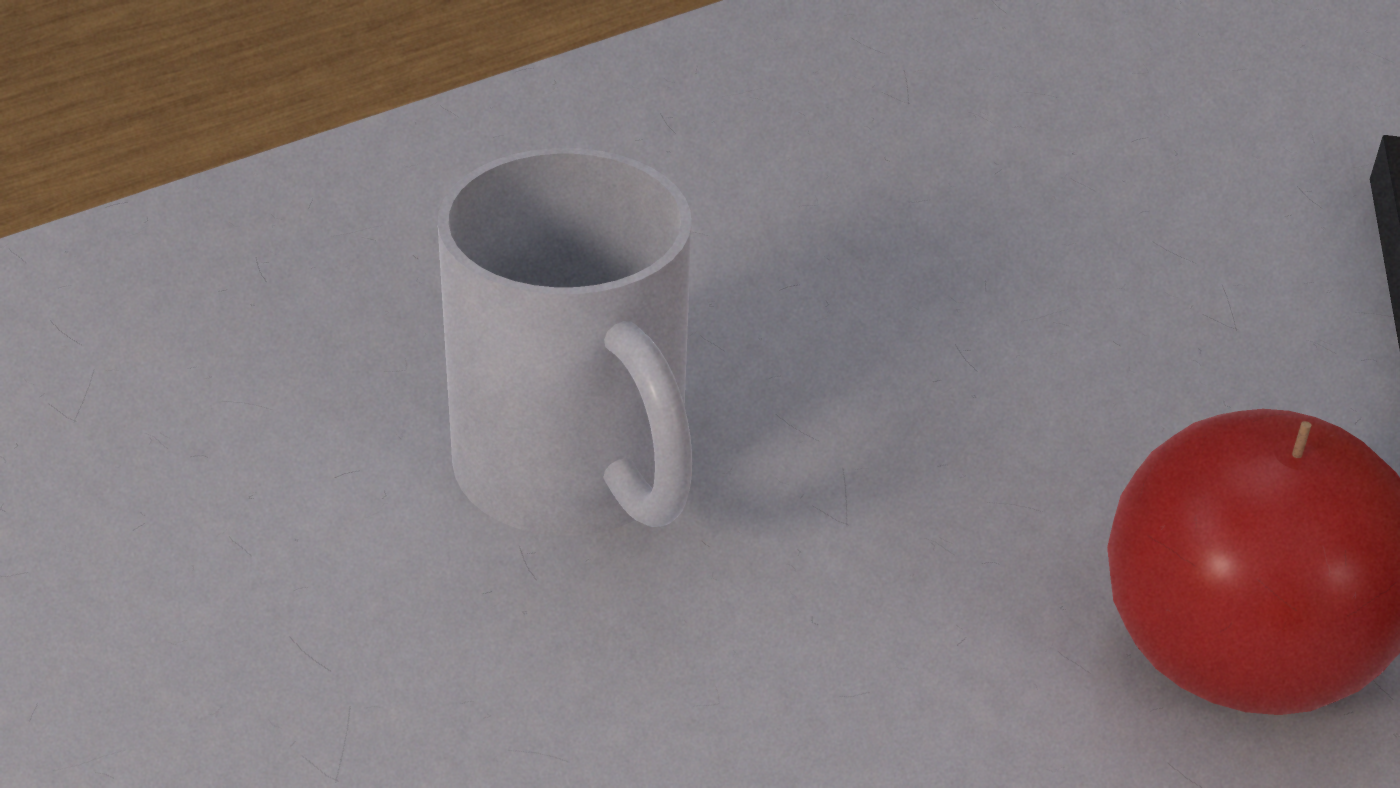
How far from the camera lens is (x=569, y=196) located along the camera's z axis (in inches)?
23.01

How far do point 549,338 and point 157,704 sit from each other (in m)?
0.142

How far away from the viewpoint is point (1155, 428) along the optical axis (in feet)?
2.056

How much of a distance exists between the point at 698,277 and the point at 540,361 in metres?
0.150

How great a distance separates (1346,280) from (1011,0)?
21.3cm

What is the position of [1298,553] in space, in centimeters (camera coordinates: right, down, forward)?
(14.7, 3.9, 48.9)

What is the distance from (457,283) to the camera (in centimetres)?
53.9

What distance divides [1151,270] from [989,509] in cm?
14.2

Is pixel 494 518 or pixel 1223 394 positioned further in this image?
pixel 1223 394

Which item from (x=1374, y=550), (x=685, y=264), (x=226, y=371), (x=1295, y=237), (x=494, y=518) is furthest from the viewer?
(x=1295, y=237)

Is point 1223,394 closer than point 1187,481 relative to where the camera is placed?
No

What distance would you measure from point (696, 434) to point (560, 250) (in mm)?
72

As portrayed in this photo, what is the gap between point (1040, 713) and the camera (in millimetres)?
535

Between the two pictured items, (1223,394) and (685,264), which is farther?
(1223,394)

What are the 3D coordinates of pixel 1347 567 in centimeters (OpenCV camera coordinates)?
(16.0, 4.3, 49.0)

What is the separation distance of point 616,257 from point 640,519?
87 millimetres

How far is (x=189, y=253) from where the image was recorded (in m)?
0.680

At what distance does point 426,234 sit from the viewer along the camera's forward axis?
69.3cm

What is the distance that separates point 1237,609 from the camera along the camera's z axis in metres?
0.493

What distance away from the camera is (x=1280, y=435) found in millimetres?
511

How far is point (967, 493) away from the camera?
0.601 m

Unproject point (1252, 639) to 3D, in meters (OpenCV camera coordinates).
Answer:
(0.138, 0.061, 0.494)

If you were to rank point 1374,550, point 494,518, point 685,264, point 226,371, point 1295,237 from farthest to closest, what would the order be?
1. point 1295,237
2. point 226,371
3. point 494,518
4. point 685,264
5. point 1374,550
